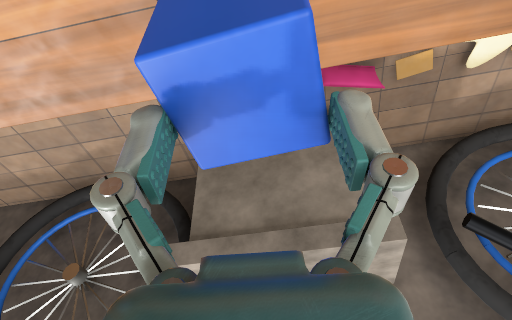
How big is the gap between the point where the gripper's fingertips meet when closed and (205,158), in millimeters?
25

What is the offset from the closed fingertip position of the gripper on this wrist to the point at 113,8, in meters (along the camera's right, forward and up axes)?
(-0.117, 0.151, 0.112)

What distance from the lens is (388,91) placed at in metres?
1.301

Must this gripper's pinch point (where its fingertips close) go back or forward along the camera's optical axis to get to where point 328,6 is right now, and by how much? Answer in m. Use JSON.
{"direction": "forward", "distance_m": 0.155}

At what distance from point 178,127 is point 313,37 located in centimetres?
5.6

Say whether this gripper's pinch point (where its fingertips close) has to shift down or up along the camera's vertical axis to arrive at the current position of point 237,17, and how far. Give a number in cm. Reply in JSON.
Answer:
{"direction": "up", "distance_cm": 2.8}

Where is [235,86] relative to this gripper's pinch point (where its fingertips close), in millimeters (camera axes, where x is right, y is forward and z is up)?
(-5, -14, 10)

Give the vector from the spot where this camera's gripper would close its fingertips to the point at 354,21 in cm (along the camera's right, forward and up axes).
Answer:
(8.8, 16.5, 10.7)

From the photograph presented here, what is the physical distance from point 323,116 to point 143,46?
0.211 feet

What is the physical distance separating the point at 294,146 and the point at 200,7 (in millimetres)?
60

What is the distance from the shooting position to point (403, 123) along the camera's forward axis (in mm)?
1432

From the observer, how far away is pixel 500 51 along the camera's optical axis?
3.702 ft

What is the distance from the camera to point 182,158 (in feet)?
5.119

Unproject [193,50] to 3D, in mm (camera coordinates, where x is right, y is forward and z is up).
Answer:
(-18, 96, 32)

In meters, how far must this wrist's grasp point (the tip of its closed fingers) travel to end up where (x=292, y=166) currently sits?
1.086

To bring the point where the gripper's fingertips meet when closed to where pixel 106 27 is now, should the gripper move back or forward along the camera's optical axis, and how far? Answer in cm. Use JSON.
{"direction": "forward", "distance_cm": 16.3}

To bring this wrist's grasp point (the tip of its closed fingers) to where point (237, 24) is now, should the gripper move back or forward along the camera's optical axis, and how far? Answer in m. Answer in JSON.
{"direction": "back", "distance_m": 0.026}

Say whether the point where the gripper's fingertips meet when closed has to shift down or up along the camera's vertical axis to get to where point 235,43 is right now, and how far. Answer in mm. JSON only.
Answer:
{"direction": "up", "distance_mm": 20}

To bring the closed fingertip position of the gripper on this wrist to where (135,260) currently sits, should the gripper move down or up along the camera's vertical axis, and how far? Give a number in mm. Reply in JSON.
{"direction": "down", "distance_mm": 39}

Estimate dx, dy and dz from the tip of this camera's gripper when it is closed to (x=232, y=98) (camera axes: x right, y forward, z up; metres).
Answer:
(-0.006, -0.010, 0.007)
